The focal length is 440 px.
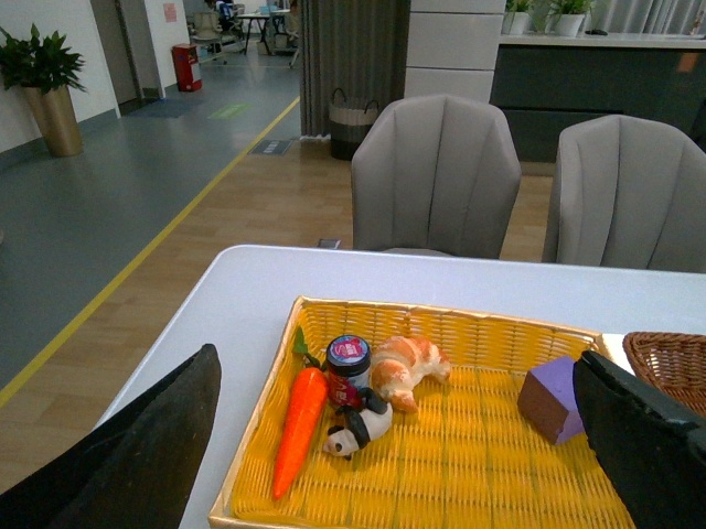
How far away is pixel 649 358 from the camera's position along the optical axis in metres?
0.518

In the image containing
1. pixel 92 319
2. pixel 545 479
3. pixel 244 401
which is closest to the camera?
pixel 545 479

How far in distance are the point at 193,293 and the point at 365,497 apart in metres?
0.444

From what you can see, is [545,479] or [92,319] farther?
[92,319]

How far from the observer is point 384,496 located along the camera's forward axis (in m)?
0.408

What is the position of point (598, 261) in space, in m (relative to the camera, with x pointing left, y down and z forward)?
(-0.614, -0.021, 1.091)

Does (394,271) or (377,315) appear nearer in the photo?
(377,315)

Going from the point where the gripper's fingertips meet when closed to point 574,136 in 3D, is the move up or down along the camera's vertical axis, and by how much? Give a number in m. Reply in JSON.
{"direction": "up", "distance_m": 0.331}

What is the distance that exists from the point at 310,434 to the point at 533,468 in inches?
8.82

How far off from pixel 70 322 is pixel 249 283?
1392 mm

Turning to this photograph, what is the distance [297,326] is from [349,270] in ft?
0.884

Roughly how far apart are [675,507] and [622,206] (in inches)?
45.71

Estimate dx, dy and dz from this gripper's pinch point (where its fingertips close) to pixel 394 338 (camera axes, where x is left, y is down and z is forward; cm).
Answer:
(-4.0, 5.9, 41.1)

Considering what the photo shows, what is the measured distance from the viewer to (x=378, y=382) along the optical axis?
48.5 cm

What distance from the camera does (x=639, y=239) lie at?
107.4cm

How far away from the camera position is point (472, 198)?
3.493 feet

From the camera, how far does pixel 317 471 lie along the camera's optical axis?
430 mm

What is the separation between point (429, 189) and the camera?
109.2 cm

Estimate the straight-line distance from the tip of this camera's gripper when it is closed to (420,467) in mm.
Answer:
380

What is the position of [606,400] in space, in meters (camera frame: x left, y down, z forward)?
(-0.051, 0.026, 0.088)

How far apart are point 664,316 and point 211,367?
2.509ft

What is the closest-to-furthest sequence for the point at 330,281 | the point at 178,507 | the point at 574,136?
1. the point at 178,507
2. the point at 330,281
3. the point at 574,136

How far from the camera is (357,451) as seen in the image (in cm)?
44.9

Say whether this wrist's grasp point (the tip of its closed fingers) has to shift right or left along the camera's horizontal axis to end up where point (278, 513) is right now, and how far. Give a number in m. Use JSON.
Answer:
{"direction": "left", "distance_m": 0.074}

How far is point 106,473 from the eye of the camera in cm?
6.2

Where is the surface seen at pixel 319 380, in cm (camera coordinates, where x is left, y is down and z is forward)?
(3.5, 12.0, 47.7)
